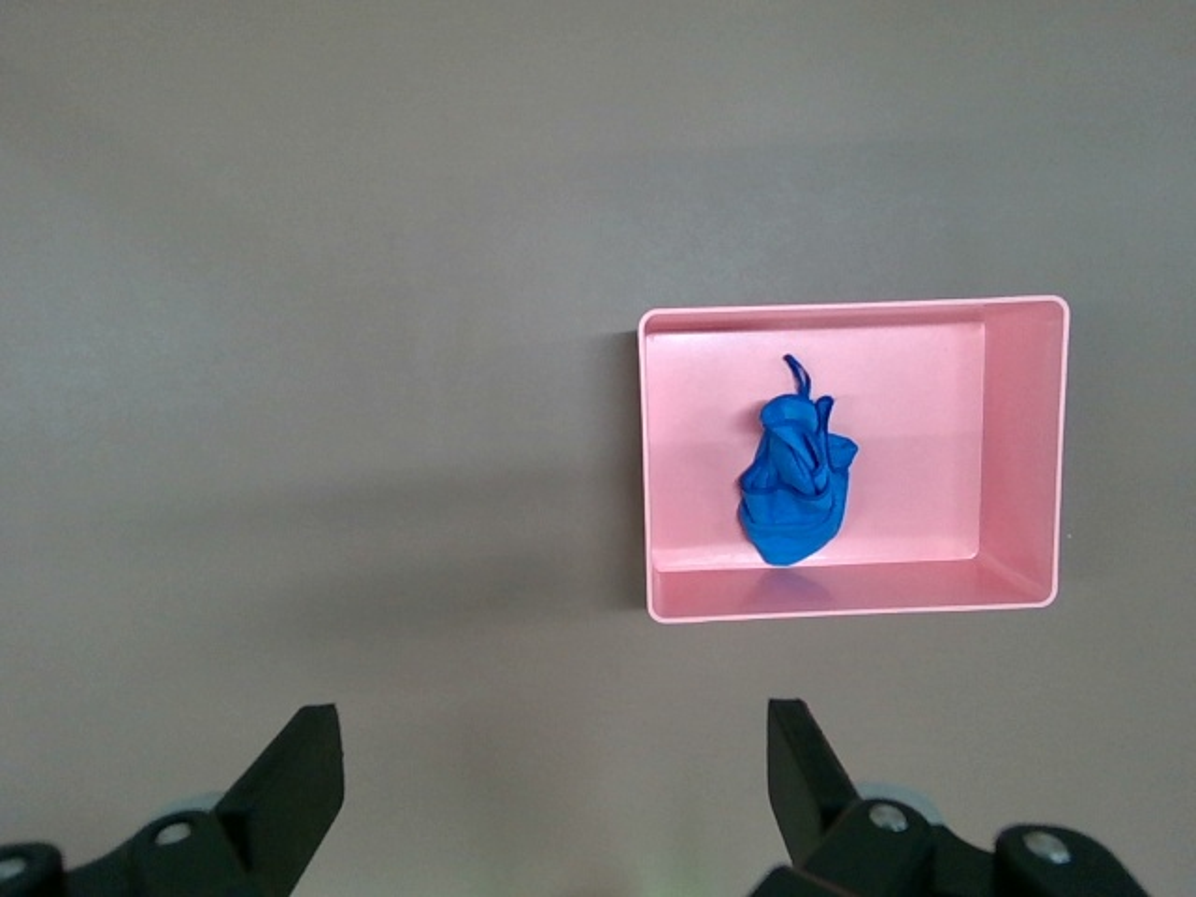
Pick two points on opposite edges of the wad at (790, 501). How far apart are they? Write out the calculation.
Actual size ≈ 15.1 cm
Opposite edges: (771, 564), (824, 396)
Size in the image = √((824 − 771)² + (564 − 396)²) = 176 px
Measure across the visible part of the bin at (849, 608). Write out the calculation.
Actual size ≈ 32.5 cm
Opposite edges: (643, 467), (1062, 453)
Size in the image = √((1062 − 643)² + (467 − 453)²) = 419 px
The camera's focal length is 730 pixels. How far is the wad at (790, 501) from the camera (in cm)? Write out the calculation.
Depth = focal length × actual size ÷ size in the image = 730 × 15.1 ÷ 176 = 62.6 cm
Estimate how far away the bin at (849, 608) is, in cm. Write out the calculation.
Depth = focal length × actual size ÷ size in the image = 730 × 32.5 ÷ 419 = 56.6 cm
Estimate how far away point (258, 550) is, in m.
0.644
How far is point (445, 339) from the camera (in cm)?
61.9
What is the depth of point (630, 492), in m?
0.635
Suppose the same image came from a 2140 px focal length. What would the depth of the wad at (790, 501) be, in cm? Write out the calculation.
Depth = focal length × actual size ÷ size in the image = 2140 × 15.1 ÷ 176 = 183.6 cm
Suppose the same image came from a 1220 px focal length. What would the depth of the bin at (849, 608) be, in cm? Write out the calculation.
Depth = focal length × actual size ÷ size in the image = 1220 × 32.5 ÷ 419 = 94.6 cm
